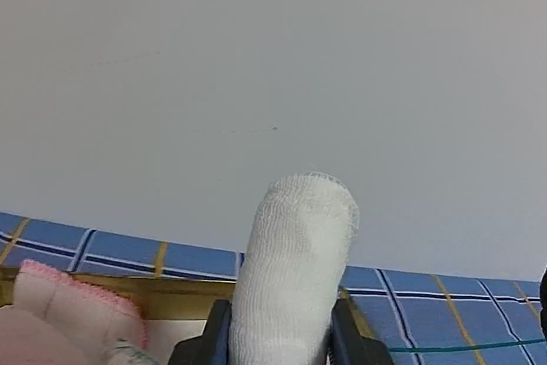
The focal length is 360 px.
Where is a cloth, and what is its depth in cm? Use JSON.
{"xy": [307, 215], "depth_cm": 11.9}
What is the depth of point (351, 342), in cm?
9.7
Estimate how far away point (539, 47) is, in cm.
28.7
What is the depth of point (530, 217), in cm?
39.8
